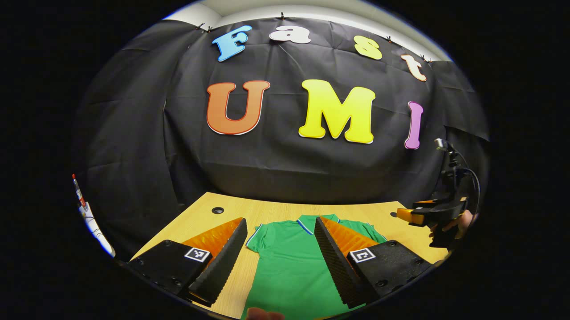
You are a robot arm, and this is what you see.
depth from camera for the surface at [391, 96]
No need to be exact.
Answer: 48 centimetres
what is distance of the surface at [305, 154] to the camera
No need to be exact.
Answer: 60 centimetres
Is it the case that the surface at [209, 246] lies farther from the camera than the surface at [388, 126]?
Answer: no
